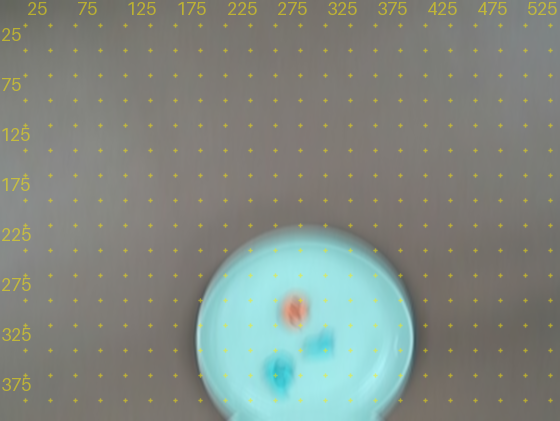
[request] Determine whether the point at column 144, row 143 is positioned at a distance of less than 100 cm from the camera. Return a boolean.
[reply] True
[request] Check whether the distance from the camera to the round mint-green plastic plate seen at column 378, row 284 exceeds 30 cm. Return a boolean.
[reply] True
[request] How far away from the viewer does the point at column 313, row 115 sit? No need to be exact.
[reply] It's about 59 cm away.
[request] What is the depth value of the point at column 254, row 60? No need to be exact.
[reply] It's roughly 59 cm from the lens.
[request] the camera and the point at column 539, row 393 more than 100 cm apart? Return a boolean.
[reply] False
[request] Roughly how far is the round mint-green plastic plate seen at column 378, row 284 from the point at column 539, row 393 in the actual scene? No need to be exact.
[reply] approx 19 cm
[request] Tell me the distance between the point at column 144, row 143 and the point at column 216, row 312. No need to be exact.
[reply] I'd say 17 cm.
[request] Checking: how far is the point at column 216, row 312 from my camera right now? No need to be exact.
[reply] Looks like 59 cm.
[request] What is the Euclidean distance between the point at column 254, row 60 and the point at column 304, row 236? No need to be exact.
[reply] ~16 cm
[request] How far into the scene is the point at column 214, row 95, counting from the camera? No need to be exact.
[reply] Maybe 59 cm.
